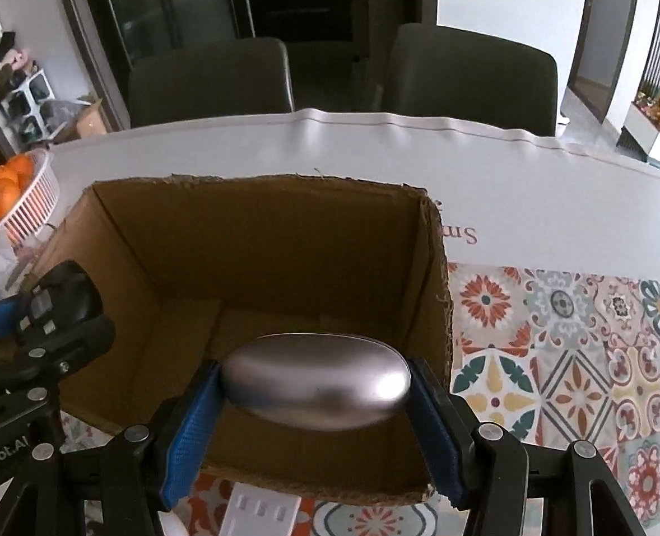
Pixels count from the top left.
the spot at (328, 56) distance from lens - 2402 mm
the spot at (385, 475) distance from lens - 213 mm
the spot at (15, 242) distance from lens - 359 mm
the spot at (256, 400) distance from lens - 98 mm
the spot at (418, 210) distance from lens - 182 mm
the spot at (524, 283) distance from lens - 313 mm
